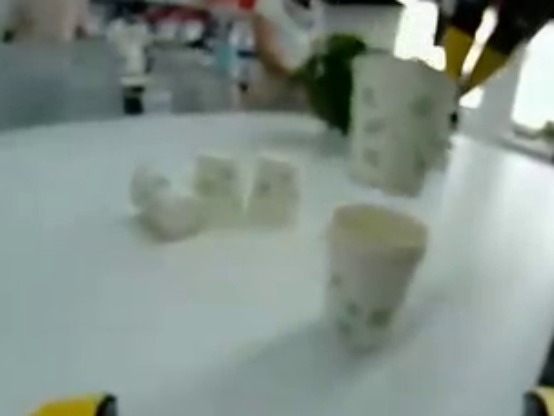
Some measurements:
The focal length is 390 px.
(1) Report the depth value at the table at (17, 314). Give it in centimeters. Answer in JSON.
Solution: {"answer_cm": 24.0}
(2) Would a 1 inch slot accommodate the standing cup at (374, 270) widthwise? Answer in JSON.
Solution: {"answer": false}
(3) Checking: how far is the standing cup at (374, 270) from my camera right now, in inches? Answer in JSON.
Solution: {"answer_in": 9.8}
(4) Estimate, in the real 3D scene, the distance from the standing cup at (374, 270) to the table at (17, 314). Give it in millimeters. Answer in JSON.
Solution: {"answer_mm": 278}
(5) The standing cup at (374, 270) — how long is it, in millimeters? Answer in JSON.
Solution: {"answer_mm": 100}
